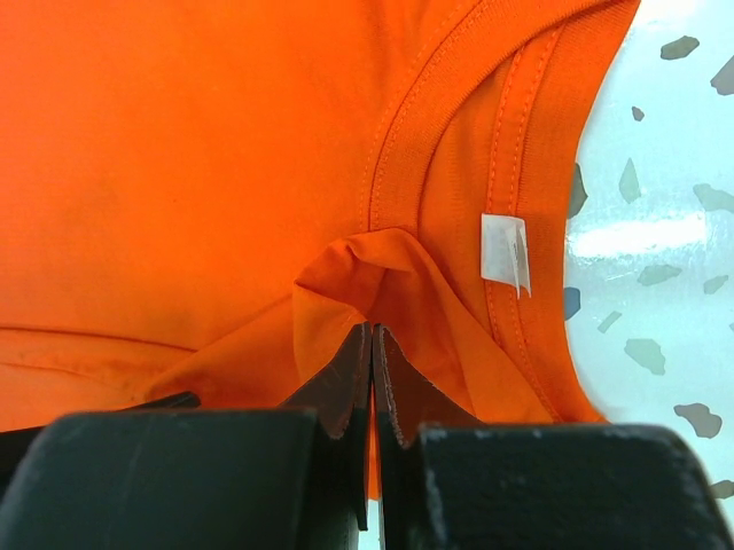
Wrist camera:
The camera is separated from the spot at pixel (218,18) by 176mm.
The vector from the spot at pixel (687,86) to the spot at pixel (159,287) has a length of 238mm.
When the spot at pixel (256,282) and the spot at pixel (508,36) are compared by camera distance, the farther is the spot at pixel (256,282).
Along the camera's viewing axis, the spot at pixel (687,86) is 145mm out.
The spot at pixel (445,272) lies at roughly 183mm from the camera.
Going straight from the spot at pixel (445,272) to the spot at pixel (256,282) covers 89mm.
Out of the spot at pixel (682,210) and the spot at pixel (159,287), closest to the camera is the spot at pixel (682,210).
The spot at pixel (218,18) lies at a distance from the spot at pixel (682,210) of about 188mm.
